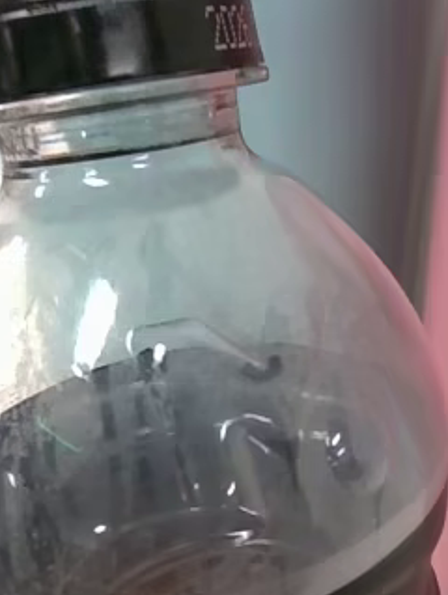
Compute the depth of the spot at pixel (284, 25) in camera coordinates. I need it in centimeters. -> 19 centimeters
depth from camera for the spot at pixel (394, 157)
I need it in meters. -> 0.21 meters
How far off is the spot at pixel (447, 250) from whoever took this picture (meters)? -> 0.18 meters
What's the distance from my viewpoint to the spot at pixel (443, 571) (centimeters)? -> 20 centimeters
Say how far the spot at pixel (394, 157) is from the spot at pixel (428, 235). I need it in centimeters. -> 3 centimeters
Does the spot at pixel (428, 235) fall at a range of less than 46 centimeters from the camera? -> yes
